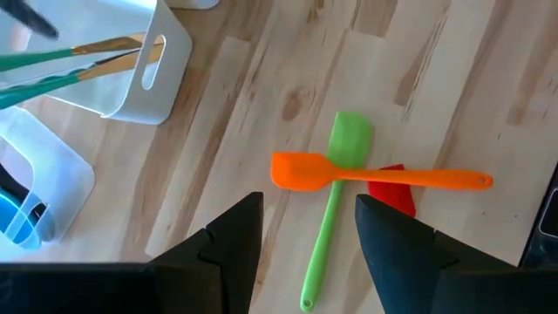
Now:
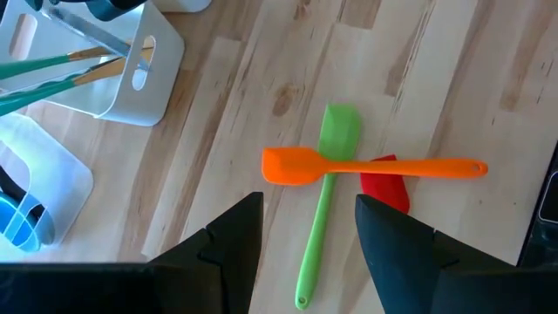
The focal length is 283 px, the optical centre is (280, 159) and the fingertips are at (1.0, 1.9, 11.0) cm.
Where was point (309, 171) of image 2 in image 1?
[318, 177]
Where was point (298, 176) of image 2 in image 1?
[307, 182]
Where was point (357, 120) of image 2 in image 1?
[367, 129]
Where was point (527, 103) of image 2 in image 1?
[532, 118]
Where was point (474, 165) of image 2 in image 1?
[480, 177]
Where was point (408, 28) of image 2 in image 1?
[421, 39]
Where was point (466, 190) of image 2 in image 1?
[470, 202]
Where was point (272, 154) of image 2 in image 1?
[281, 159]
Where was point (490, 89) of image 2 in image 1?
[498, 103]
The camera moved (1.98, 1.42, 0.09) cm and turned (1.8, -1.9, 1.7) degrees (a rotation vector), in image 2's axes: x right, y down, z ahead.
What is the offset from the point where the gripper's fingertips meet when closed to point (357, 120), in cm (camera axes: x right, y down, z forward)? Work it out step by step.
Same point in image 1: (367, 129)
Lens distortion: small
With the camera's turn undone = (367, 129) rotated by (-1.8, 1.9, -1.7) degrees = (376, 135)
Parallax in x = 376 - 357 = 19 px
Pixels from centre = 376 - 280 = 96 px
Depth = (focal length * move right - pixels from centre * move ahead) / parallax = (283 * 1.98 - 96 * 0.09) / 19 = (560.34 - 8.64) / 19 = 551.7 / 19 = 29.0 cm
Right of the camera = (x - centre x) * depth / focal length = (357 - 280) * 29.0 / 283 = 7.9 cm
Down from the camera = (y - centre y) * depth / focal length = (120 - 159) * 29.0 / 283 = -4.0 cm
From the fingertips = (right, down, depth) - fingertips = (7.9, -4.0, 29.0) - (1.0, 1.9, 11.0) = (6.9, -5.9, 18.0) cm
Between the fingers? no
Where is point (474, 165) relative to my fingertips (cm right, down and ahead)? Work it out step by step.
Same point in image 1: (480, 177)
Lens distortion: small
With the camera's turn undone = (480, 177) rotated by (-1.8, 1.9, -1.7) degrees = (495, 180)
Parallax in x = 495 - 474 = 21 px
Pixels from centre = 495 - 280 = 215 px
Depth = (focal length * move right - pixels from centre * move ahead) / parallax = (283 * 1.98 - 215 * 0.09) / 21 = (560.34 - 19.35) / 21 = 540.99 / 21 = 25.8 cm
Right of the camera: about 17.9 cm
Down from the camera: about 0.5 cm
From the fingertips = (right, down, depth) - fingertips = (17.9, 0.5, 25.8) - (1.0, 1.9, 11.0) = (16.9, -1.4, 14.8) cm
Between the fingers? no
